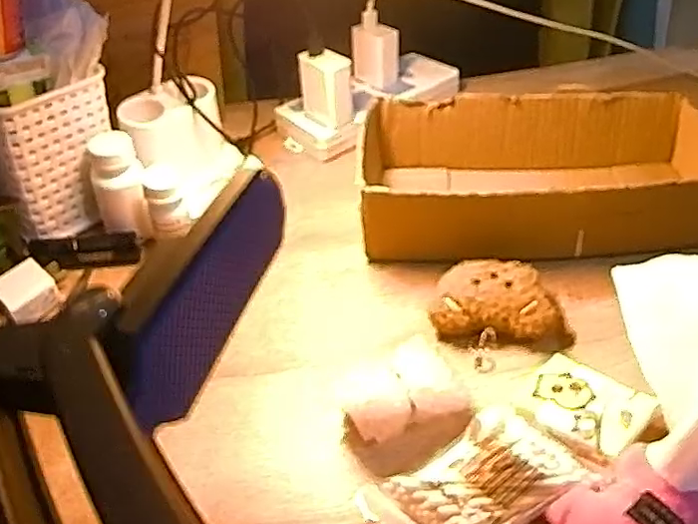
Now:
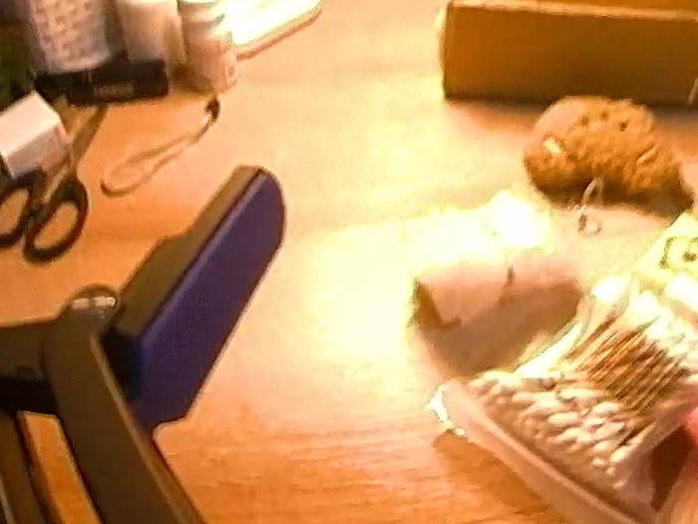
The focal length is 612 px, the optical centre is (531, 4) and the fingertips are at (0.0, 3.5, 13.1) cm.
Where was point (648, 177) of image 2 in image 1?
[530, 325]
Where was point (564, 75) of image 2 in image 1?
[463, 241]
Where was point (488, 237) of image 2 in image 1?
[393, 378]
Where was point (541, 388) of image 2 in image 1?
[431, 488]
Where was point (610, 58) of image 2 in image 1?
[501, 225]
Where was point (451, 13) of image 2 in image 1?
[364, 197]
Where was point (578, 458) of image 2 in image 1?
out of view
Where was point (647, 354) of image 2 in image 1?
[511, 464]
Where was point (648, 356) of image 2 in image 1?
[511, 466]
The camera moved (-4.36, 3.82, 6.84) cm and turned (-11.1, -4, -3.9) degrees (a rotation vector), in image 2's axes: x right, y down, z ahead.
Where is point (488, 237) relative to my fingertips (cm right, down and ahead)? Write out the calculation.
Match in image 1: (393, 378)
Lens distortion: too large to triangulate
Depth by eye ≈ 22.7 cm
Right of the camera ≈ -1.7 cm
Down from the camera ≈ 9.1 cm
Offset = (right, down, depth) - fingertips = (-1.7, 9.1, 22.7) - (0.0, 3.5, 13.1) = (-1.7, 5.6, 9.6) cm
Between the fingers? no
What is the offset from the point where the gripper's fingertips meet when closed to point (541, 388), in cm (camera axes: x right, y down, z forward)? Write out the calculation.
Match in image 1: (431, 488)
Lens distortion: too large to triangulate
Depth by eye ≈ 17.2 cm
Right of the camera ≈ 0.4 cm
Down from the camera ≈ 12.6 cm
Offset = (right, down, depth) - fingertips = (0.4, 12.6, 17.2) - (0.0, 3.5, 13.1) = (0.4, 9.1, 4.1) cm
Between the fingers? no
